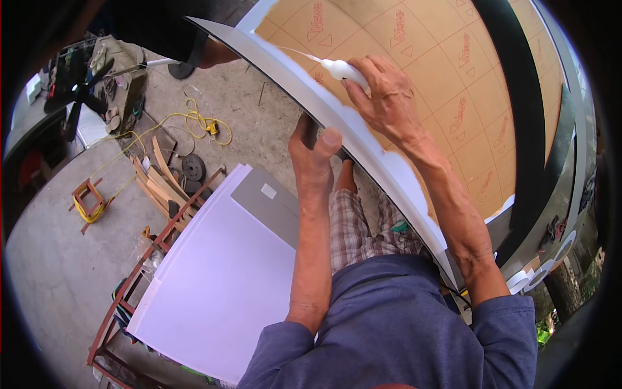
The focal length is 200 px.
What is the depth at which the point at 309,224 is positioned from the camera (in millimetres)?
299

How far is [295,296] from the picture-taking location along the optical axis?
1.134 ft

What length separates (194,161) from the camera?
1301mm

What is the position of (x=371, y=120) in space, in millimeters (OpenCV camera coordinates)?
(83, -103, 231)

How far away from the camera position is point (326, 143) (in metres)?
0.203

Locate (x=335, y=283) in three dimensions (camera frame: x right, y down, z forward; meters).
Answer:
(0.072, 0.206, 0.461)

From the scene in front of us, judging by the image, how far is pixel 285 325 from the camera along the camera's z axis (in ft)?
0.966

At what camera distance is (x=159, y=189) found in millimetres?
984

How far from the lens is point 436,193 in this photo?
0.245m

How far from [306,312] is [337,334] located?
0.089 meters

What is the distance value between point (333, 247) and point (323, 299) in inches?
9.71

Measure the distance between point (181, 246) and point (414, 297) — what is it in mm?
937

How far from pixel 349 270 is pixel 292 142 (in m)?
0.342

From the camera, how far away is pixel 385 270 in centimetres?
38.7

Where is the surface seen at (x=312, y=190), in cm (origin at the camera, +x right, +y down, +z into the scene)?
(0.8, -1.4, 26.7)

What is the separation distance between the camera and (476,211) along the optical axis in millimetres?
218
